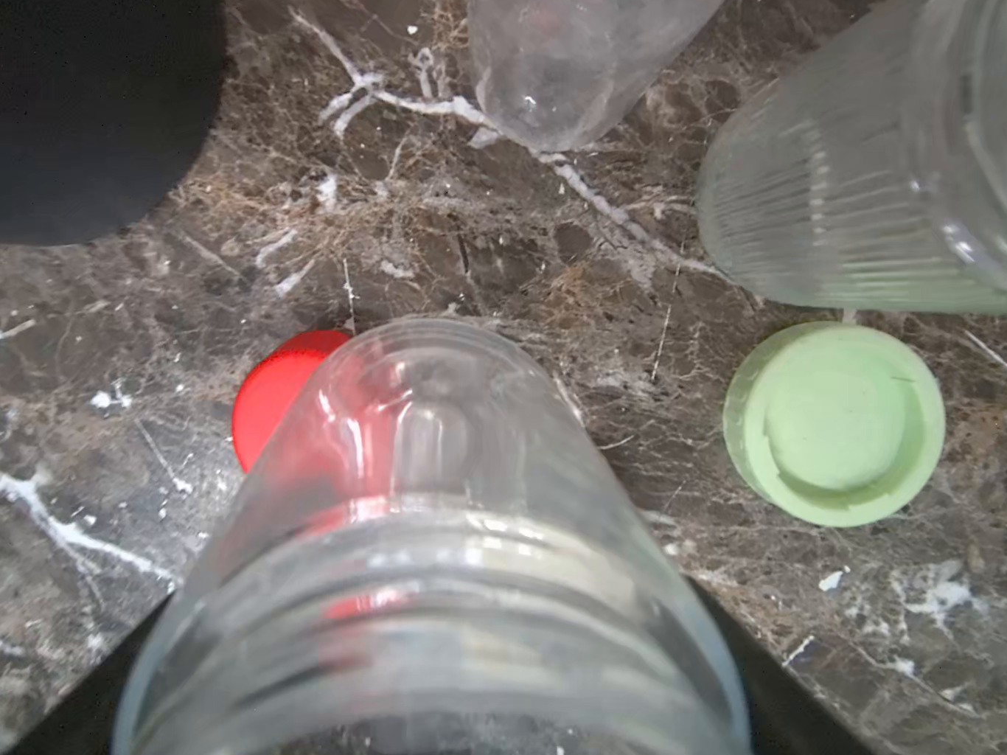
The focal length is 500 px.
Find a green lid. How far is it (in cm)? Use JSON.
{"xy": [831, 416], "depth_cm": 21.2}
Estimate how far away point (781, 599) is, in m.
0.226
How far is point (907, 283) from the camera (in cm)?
12.0
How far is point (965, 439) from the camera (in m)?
0.216
